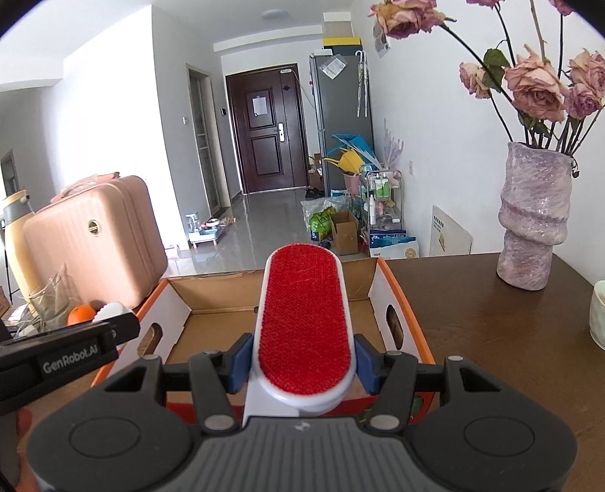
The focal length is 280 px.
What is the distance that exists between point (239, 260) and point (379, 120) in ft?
5.883

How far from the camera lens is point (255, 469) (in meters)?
0.042

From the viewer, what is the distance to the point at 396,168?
1914mm

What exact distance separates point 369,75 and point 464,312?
2721mm

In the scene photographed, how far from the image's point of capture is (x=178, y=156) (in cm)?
254.2

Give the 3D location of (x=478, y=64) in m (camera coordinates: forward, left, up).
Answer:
(0.290, -0.281, 0.335)

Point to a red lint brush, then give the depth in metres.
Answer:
(304, 318), 0.140 metres

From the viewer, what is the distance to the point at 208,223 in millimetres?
3031

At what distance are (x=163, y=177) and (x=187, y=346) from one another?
2566 mm

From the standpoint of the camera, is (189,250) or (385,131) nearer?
(385,131)

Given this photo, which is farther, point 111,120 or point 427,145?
point 111,120

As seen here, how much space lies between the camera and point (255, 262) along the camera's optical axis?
2386mm

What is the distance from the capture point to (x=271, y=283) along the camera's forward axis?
0.161 metres

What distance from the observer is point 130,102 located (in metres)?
1.974

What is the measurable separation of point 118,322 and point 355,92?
2.944m

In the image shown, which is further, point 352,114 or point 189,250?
point 189,250

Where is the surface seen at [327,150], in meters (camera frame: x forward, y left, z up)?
(2.647, -0.239, 1.242)

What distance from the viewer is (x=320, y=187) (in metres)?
3.851
